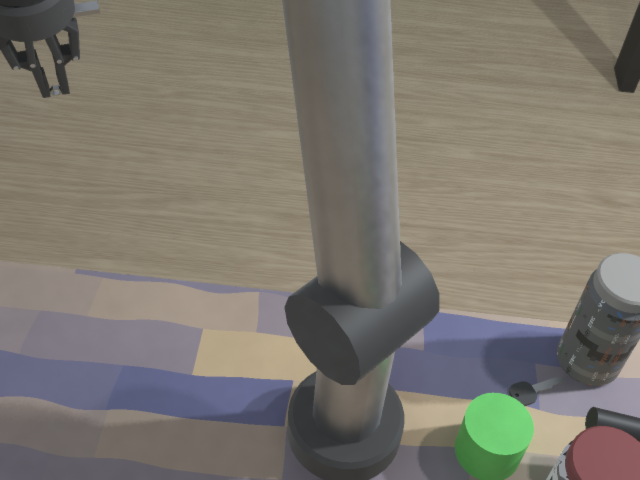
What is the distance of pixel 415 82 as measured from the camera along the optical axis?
2.06 meters

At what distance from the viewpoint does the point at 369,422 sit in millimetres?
683

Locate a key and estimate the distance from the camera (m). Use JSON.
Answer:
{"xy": [531, 391], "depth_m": 0.778}

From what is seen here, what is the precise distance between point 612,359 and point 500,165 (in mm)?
1173

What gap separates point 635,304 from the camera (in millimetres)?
692

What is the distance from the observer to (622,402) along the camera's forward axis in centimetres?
77.9

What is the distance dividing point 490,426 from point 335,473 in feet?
0.43

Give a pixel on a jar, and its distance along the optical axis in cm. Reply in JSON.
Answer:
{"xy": [603, 322], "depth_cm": 71.8}

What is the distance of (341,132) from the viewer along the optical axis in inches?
18.74

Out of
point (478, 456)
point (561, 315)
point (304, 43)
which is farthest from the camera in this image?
point (561, 315)

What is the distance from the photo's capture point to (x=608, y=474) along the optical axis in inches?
23.44

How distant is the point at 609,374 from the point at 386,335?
0.30 metres

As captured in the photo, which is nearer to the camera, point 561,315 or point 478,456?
point 478,456

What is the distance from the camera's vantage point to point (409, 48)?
84.40 inches

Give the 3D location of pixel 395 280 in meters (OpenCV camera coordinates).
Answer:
(0.050, 0.027, 0.567)

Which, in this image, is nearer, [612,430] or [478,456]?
[612,430]

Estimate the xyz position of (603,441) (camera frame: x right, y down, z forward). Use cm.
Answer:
(20.3, 14.4, 61.2)

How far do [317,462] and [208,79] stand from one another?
146.7cm

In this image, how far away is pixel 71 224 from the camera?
1.71 metres
